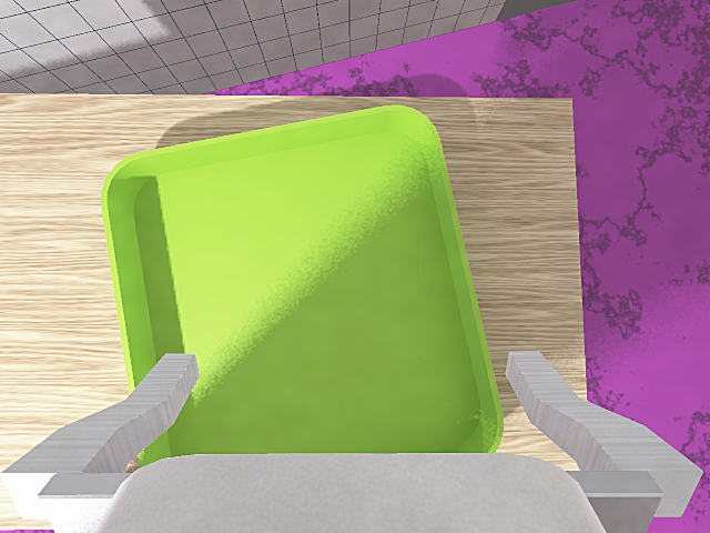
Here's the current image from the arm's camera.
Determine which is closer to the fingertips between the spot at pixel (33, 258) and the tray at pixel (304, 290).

Closest is the tray.

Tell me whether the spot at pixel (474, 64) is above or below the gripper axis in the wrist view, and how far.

0.101 metres up.

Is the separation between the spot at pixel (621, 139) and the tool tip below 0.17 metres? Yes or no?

No

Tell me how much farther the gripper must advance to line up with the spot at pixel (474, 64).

Still 0.281 metres.

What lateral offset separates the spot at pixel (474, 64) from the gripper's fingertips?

That's 0.104 metres to the right.

